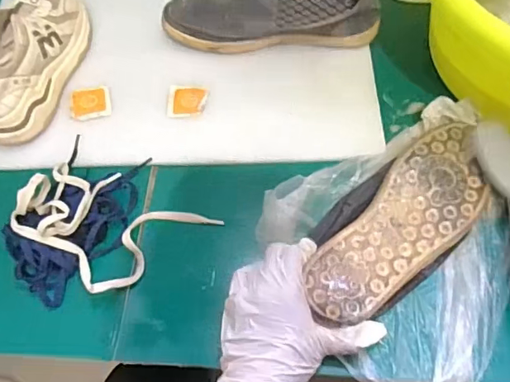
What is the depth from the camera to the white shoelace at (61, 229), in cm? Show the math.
Edge pixels: (10, 219), (222, 224)
Actual size across the view: about 21.7 cm
Size in the image = sqrt((222 - 10)^2 + (224 - 219)^2) = 212 px
Focal length: about 490 px
Distance = focal length * actual size / size in the image = 490 * 21.7 / 212 = 50.2 cm
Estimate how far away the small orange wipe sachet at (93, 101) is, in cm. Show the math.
Edge pixels: (69, 104), (111, 104)
Actual size across the view: about 5.1 cm
Size in the image = 111 - 69 = 42 px
Distance = focal length * actual size / size in the image = 490 * 5.1 / 42 = 59.5 cm
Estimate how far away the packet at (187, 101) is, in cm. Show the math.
Edge pixels: (167, 101), (206, 101)
Actual size across the view: about 4.7 cm
Size in the image = 206 - 167 = 39 px
Distance = focal length * actual size / size in the image = 490 * 4.7 / 39 = 59.1 cm
